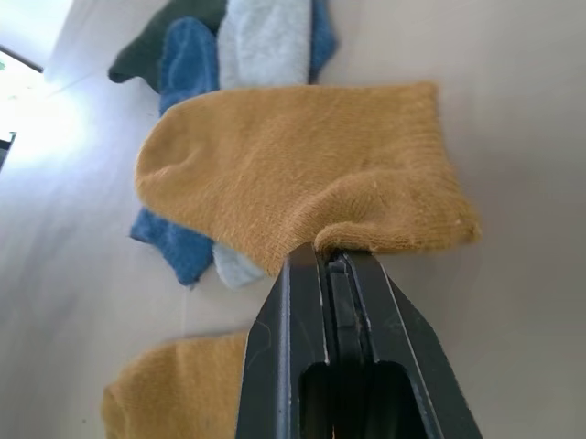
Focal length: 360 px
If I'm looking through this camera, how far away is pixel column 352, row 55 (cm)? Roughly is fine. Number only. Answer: 17
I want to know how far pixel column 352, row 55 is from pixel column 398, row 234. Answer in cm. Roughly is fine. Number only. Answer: 12
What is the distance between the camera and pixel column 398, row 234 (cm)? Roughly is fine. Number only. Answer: 8
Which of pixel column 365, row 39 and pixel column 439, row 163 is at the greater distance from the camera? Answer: pixel column 365, row 39
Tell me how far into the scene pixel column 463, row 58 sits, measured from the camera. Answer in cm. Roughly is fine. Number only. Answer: 13
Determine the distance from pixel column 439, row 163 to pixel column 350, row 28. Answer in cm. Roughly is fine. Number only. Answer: 10
